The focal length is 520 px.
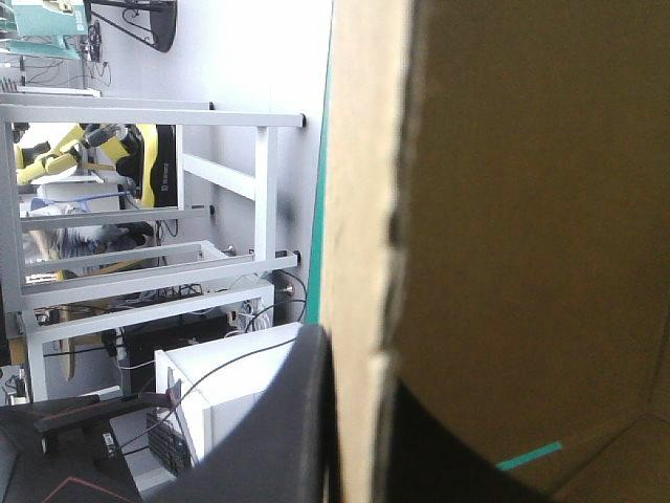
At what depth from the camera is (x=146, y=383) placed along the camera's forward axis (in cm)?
225.2

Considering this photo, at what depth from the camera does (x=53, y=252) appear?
3.37 m

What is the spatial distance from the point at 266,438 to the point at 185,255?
315.9 centimetres

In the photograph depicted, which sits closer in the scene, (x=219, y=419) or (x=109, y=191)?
(x=219, y=419)

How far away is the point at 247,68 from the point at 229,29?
0.31 m

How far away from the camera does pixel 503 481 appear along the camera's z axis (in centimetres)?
6.2

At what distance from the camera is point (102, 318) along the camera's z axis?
1986mm

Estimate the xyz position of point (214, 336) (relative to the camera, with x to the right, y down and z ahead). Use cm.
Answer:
(-53.9, 50.9, 236.8)

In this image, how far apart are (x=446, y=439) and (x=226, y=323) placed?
249.0 centimetres

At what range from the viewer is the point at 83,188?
156.08 inches

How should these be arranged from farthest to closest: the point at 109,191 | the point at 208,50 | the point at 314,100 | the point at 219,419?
the point at 109,191, the point at 208,50, the point at 314,100, the point at 219,419

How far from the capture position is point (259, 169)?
7.565 ft

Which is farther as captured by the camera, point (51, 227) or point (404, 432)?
point (51, 227)

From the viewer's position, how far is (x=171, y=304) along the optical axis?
2181 millimetres

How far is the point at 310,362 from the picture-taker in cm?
9.6

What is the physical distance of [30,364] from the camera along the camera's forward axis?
71.15 inches

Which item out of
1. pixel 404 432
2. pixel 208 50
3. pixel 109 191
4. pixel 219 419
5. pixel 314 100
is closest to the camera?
pixel 404 432

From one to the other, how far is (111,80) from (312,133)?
11.652 ft

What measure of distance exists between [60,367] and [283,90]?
1.56m

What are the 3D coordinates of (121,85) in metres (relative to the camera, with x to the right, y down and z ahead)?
(-1.888, -1.259, 4.689)

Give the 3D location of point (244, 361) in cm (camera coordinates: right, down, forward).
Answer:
(-31.3, 48.5, 185.4)

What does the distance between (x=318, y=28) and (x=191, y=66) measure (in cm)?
146.1

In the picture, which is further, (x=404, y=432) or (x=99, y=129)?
(x=99, y=129)
